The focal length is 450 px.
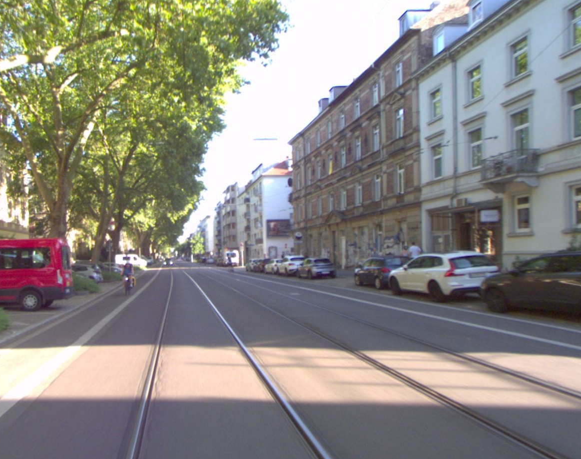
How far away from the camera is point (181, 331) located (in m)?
9.88

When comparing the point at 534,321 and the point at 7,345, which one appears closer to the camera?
the point at 7,345

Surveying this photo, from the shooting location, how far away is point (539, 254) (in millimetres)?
22349

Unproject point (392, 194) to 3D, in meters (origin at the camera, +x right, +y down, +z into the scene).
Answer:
(6.39, -2.28, 34.00)

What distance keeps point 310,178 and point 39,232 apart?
34.8 m

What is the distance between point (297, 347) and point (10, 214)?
45318 millimetres

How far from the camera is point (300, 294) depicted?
18995 mm

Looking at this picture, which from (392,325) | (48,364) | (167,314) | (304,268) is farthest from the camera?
(304,268)

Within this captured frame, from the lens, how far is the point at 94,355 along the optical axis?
24.4 ft

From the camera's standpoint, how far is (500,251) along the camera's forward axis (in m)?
24.5

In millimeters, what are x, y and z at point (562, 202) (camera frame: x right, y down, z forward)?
(10230, -913, 21346)

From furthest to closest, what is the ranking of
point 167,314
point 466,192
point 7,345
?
point 466,192 → point 167,314 → point 7,345

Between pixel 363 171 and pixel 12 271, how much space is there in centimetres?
3002

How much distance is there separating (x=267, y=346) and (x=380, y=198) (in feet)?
96.3

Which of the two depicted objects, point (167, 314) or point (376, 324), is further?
point (167, 314)

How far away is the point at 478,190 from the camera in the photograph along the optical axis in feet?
85.6

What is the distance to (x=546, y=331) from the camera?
11.5 m

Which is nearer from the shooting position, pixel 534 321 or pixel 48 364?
pixel 48 364

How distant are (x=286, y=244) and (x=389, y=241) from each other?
94.3ft

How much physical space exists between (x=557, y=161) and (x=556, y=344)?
14199 mm

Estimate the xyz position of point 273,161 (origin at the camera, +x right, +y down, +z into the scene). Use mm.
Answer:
(-3667, -11133, 78248)

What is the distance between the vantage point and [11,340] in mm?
9022

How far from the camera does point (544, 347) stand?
9031 mm
